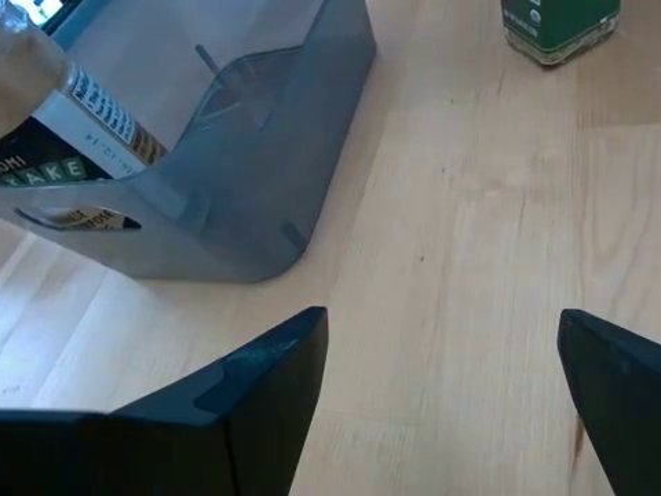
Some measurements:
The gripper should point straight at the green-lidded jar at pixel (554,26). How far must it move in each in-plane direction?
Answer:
0.067 m to the right, 0.084 m up
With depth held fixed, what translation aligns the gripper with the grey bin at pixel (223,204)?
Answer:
0.071 m to the left, 0.016 m up
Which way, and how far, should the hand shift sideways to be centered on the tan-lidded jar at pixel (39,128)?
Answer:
0.135 m to the left
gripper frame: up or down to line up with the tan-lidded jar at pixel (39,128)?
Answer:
up
